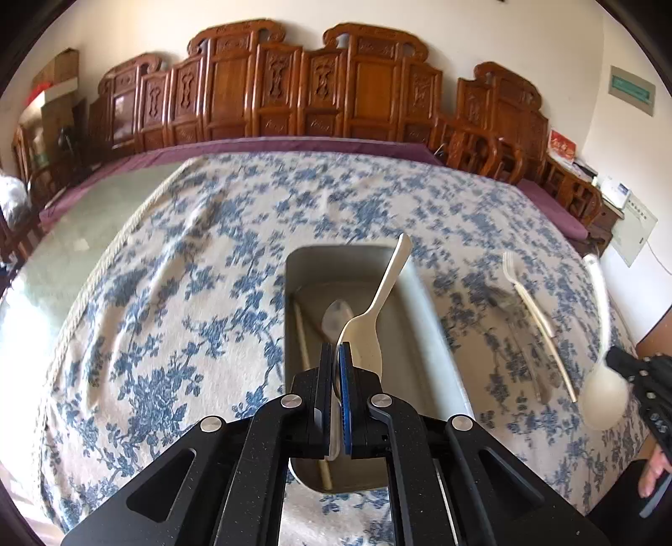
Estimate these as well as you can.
**Please report the distance between the lens and the spot at (208,316). I need it in centimetres. Roughly is fine. Just the number.**
24

**Which of the cream spoon at (370,324) and the metal spoon at (336,317) is the camera farther from?**
metal spoon

**Would you say the grey bin at (294,294) is behind the spot at (480,270), depth-wise, from the camera's view?**
no

**Order the pale chopstick at (301,336) and the spot at (422,146) by distance to the camera: which is closest?**
pale chopstick at (301,336)

**Could you check if the spot at (248,114) is closer to the camera than 50 cm?**
no

**Estimate the true distance between the pale chopstick at (301,336) and the spot at (480,270). I need it in centimetres. Roughly is fine. Just the number.**
27

